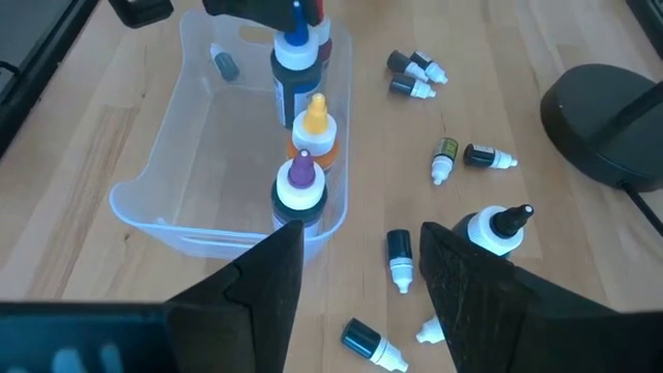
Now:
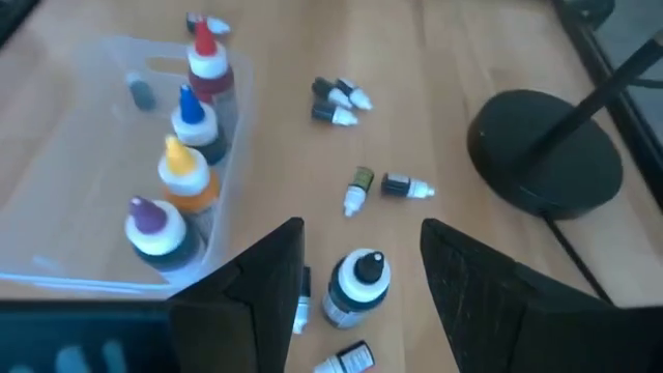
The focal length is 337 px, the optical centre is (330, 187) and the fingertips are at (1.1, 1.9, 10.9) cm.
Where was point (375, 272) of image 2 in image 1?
[517, 225]
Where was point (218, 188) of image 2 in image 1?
[336, 150]
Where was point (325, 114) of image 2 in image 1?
[404, 87]
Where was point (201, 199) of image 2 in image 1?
[326, 159]
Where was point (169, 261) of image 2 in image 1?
[305, 217]
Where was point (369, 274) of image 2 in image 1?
[510, 226]
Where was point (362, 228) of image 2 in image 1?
[449, 196]
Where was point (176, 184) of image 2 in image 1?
[312, 143]
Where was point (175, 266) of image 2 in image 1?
[309, 223]
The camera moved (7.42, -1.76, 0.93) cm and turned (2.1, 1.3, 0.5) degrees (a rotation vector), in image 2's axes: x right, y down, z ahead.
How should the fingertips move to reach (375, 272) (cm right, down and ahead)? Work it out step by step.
Match in image 1: (517, 225)
Lens distortion: small
With the camera's turn undone = (517, 225) rotated by (-2.1, -1.3, -0.5) degrees = (508, 235)
Parallax in x = 508 - 375 = 133 px
Pixels from centre = 508 - 330 = 178 px
Depth = (focal length * move right - pixels from centre * move ahead) / parallax = (337 * 7.42 - 178 * 0.93) / 133 = (2500.54 - 165.54) / 133 = 2335 / 133 = 17.6 cm
Right of the camera = (x - centre x) * depth / focal length = (375 - 330) * 17.6 / 337 = 2.4 cm
Down from the camera = (y - centre y) * depth / focal length = (272 - 187) * 17.6 / 337 = 4.4 cm
Offset = (right, down, depth) - fingertips = (2.4, 4.4, 17.6) - (1.1, 1.9, 10.9) = (1.3, 2.5, 6.7) cm
Would the fingertips close on that exact spot? no
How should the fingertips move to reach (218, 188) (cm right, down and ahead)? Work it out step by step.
Match in image 1: (336, 150)
Lens distortion: small
With the camera's turn undone = (336, 150) rotated by (-2.1, -1.3, -0.5) degrees = (328, 162)
Parallax in x = 328 - 218 = 110 px
Pixels from centre = 328 - 330 = -2 px
Depth = (focal length * move right - pixels from centre * move ahead) / parallax = (337 * 7.42 - (-2) * 0.93) / 110 = (2500.54 - (-1.86)) / 110 = 2502.4 / 110 = 22.7 cm
Right of the camera = (x - centre x) * depth / focal length = (218 - 330) * 22.7 / 337 = -7.5 cm
Down from the camera = (y - centre y) * depth / focal length = (188 - 187) * 22.7 / 337 = 0.1 cm
Offset = (right, down, depth) - fingertips = (-7.5, 0.1, 22.7) - (1.1, 1.9, 10.9) = (-8.6, -1.8, 11.8) cm
Would the fingertips close on that exact spot? no
